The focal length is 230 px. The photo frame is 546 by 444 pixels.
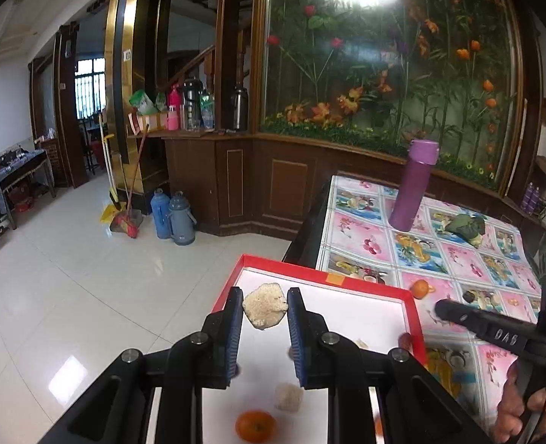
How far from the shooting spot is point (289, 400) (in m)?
0.180

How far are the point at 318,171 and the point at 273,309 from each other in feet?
4.439

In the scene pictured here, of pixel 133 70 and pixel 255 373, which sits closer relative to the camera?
pixel 255 373

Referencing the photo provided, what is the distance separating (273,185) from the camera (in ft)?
5.017

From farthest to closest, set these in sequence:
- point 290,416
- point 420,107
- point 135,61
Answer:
point 135,61 > point 420,107 > point 290,416

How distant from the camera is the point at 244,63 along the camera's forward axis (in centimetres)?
139.0

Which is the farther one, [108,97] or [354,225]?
[108,97]

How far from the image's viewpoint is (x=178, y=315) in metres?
1.092

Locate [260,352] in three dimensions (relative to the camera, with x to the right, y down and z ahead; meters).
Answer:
(-0.013, 0.141, 0.224)

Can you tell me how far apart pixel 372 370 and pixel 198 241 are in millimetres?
1672

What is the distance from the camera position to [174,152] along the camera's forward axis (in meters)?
1.432

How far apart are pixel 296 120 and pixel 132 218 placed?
1.495 metres

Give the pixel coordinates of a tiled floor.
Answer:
[59, 299]

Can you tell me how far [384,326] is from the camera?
0.267 m

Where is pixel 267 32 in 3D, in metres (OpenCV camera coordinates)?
(-0.019, -1.174, 1.088)

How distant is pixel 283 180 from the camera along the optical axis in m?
1.488

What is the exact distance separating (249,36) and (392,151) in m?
1.251

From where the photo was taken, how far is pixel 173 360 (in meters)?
0.060

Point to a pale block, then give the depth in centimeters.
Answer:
(289,397), 18.2 centimeters

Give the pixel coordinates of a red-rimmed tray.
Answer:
(326,276)
